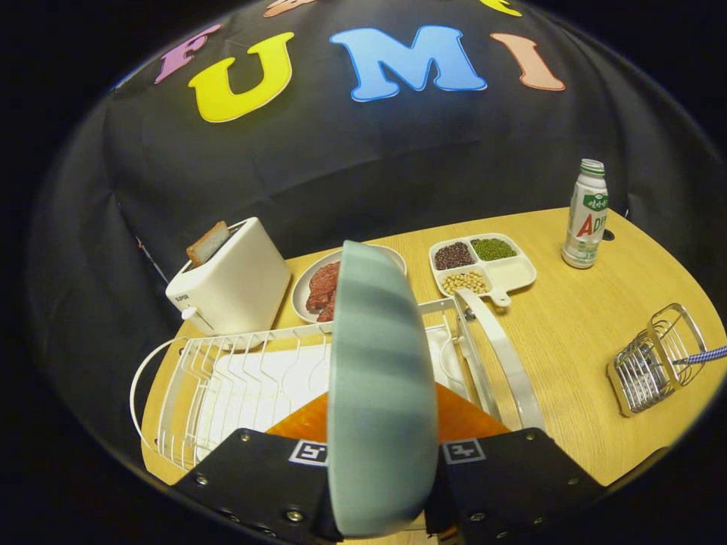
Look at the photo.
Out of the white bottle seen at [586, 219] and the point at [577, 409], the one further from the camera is the white bottle seen at [586, 219].
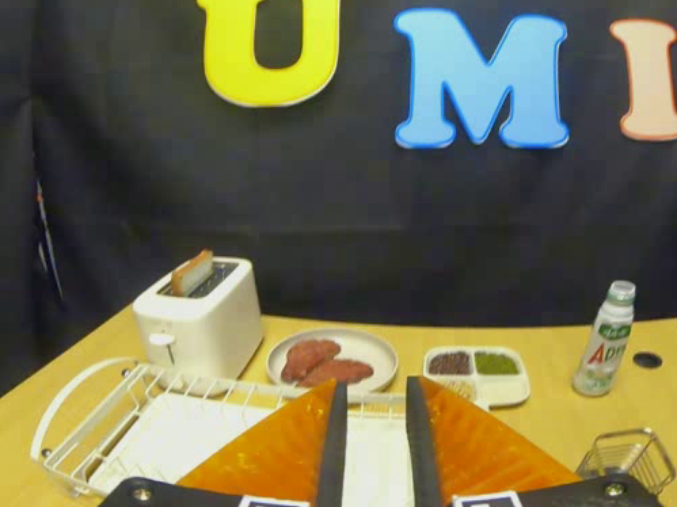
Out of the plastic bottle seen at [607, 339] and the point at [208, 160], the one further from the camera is the point at [208, 160].
